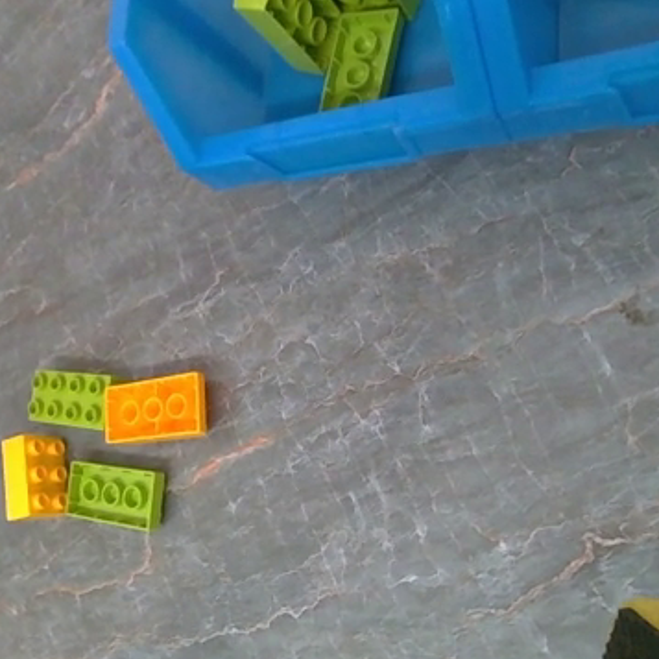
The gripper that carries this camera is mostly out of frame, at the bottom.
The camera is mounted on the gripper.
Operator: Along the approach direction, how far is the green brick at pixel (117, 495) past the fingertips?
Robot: 261 millimeters
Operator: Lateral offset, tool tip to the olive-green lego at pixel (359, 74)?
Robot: 57 millimeters right
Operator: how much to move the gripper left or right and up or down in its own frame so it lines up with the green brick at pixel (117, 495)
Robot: 70 millimeters left and 172 millimeters down
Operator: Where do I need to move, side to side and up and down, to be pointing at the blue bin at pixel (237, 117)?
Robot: 3 millimeters left and 22 millimeters up
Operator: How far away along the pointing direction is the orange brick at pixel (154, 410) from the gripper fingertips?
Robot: 269 millimeters
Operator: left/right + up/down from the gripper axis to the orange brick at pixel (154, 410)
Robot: 48 millimeters left and 122 millimeters down
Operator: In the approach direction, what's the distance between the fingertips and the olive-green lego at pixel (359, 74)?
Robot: 314 millimeters
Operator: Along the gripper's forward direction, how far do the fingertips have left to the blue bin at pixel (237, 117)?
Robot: 322 millimeters
